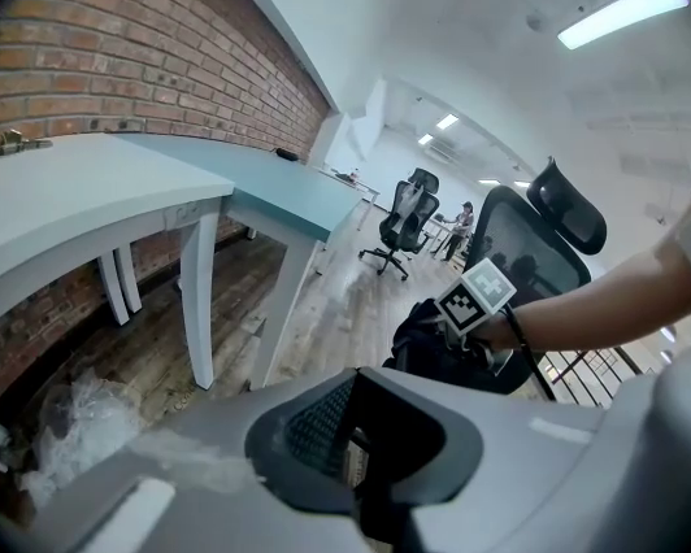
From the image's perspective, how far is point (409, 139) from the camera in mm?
4319

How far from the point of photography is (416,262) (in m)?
3.352

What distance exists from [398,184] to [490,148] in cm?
394.9

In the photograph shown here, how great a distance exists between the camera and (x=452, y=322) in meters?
0.258

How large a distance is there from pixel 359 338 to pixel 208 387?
88.9 centimetres

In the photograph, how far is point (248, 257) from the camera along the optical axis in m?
1.436

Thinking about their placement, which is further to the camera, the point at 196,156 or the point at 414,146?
the point at 414,146

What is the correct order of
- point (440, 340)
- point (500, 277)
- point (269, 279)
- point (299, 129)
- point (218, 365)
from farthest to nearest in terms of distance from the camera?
point (299, 129) > point (269, 279) > point (218, 365) > point (440, 340) > point (500, 277)

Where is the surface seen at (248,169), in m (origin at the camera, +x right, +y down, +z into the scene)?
(-0.284, -0.311, 0.498)

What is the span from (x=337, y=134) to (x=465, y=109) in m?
1.566

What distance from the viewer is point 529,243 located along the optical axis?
1.368 feet

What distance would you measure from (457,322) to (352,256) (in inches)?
83.66

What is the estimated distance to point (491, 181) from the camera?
4.303 m

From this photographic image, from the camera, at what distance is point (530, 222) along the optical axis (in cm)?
40.8

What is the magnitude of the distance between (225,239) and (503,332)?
1.635m

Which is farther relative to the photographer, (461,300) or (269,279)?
(269,279)

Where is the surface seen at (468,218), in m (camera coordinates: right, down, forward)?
(2.703, -1.272, 3.796)

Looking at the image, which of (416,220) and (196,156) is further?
(416,220)

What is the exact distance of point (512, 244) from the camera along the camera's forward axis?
425 mm

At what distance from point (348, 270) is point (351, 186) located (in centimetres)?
84.0

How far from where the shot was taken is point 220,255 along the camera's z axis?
130.3 centimetres

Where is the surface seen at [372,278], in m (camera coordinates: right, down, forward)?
(0.284, 0.022, 2.074)

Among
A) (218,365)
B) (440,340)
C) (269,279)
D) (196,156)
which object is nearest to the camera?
(440,340)
